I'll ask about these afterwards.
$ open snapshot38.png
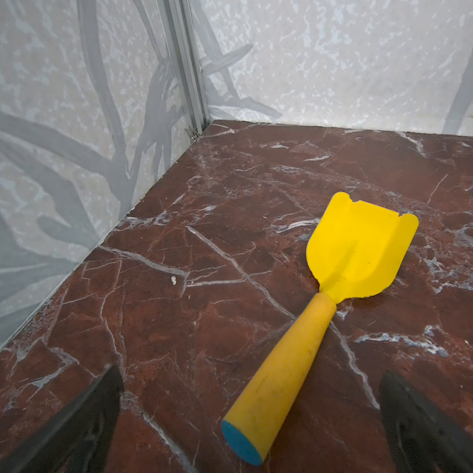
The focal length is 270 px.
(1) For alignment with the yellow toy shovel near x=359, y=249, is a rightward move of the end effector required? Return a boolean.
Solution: True
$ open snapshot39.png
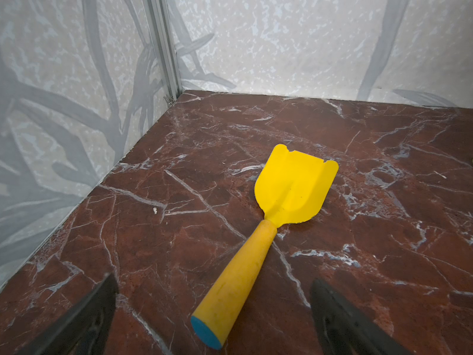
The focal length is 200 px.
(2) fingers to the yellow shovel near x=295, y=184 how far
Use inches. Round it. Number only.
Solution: 6
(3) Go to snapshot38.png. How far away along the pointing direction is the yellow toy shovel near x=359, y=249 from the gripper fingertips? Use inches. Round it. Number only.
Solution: 5
